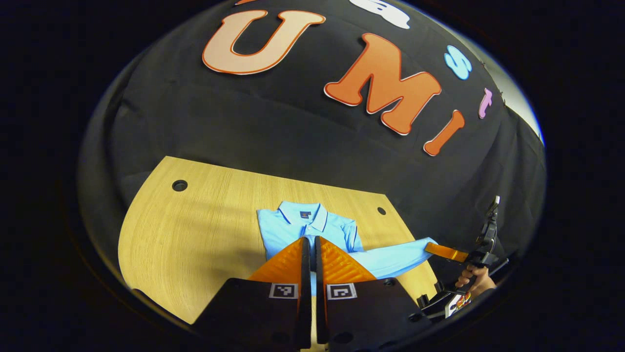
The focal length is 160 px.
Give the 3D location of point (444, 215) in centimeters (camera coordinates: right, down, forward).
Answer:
(75.7, 23.3, 63.9)

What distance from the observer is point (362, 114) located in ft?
1.421

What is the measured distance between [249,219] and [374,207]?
1.848 ft

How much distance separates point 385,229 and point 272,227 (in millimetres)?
474

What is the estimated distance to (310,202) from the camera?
0.581 metres

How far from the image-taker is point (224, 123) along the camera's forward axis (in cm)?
39.3

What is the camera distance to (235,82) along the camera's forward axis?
306 millimetres

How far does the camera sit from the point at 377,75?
0.330 metres

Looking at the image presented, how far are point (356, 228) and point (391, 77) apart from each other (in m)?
0.585

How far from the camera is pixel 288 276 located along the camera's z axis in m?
0.080

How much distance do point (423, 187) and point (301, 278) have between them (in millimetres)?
980

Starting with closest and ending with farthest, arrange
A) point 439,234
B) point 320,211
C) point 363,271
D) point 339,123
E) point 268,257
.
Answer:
point 363,271, point 268,257, point 339,123, point 320,211, point 439,234

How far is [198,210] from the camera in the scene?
1.178 ft

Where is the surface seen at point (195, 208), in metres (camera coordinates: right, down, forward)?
(-0.347, 0.093, 0.359)

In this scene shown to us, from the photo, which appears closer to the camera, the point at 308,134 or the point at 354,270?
the point at 354,270

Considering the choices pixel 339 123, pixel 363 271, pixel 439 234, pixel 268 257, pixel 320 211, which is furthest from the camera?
pixel 439 234

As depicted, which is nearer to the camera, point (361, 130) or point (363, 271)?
point (363, 271)

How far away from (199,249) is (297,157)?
1.496 feet

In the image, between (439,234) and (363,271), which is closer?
(363,271)

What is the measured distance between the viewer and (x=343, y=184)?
0.718 metres

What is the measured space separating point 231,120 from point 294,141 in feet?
0.711

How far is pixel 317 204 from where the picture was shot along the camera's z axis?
566 millimetres

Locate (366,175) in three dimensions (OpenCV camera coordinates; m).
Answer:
(0.250, -0.023, 0.690)
